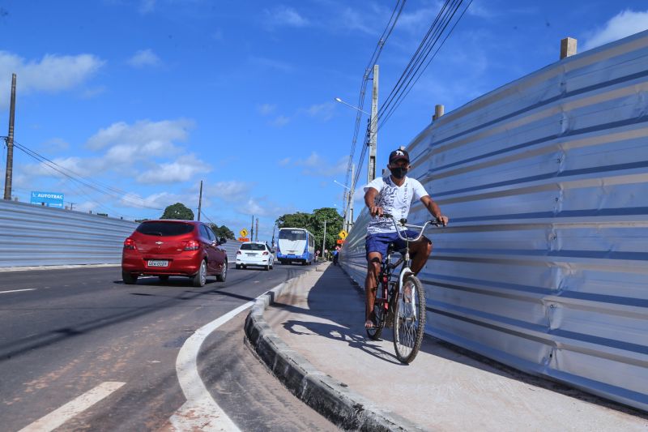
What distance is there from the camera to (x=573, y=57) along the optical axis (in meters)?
4.10

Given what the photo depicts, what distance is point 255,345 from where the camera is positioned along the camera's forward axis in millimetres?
5629

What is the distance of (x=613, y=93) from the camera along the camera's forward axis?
3678mm

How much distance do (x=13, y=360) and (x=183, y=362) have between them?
4.50ft

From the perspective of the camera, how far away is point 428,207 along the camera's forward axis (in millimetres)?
5309

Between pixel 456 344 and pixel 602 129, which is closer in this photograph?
pixel 602 129

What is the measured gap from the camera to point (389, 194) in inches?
211

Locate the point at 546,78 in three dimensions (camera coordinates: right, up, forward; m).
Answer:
(1.77, 1.10, 4.43)

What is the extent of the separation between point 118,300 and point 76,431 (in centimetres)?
669

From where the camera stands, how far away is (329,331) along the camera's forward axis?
6.31 meters

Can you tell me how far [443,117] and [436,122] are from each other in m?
0.23

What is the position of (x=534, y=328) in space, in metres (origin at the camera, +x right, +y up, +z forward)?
(1.58, -0.85, 4.19)

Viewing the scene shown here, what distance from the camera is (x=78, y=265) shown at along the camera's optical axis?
2195 centimetres

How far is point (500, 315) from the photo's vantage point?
184 inches

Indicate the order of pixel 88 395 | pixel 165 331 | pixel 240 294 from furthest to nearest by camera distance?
pixel 240 294 > pixel 165 331 > pixel 88 395

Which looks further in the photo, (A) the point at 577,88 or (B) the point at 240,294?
(B) the point at 240,294

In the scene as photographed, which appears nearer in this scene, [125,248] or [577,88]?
[577,88]

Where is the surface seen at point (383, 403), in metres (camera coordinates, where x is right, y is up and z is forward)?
(0.36, -1.13, 3.36)

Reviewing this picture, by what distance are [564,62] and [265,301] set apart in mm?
5882

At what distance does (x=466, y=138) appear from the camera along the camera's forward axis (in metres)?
5.73

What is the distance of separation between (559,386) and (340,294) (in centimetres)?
824

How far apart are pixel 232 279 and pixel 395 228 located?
1364 centimetres

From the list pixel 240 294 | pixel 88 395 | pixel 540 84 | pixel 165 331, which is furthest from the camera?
pixel 240 294
